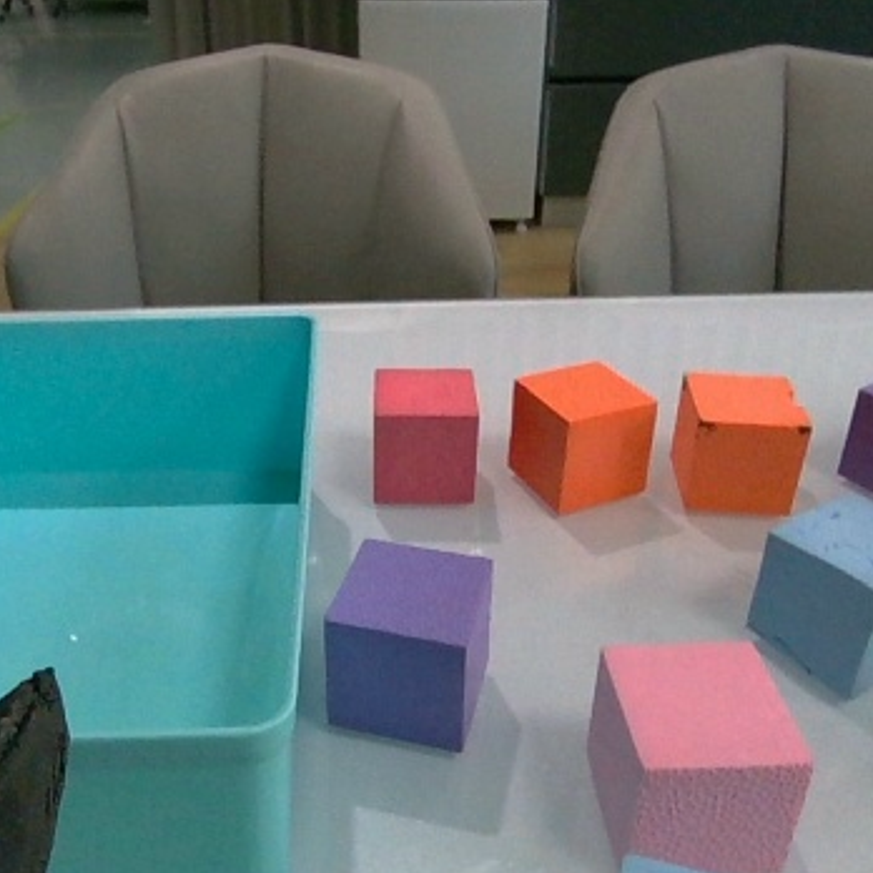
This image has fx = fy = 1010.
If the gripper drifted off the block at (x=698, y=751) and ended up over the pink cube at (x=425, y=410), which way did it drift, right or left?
left
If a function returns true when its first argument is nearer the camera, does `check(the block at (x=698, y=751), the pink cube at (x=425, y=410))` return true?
yes
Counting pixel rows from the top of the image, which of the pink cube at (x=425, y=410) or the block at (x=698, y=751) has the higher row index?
the block
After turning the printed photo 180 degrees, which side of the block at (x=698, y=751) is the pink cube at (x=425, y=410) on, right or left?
right
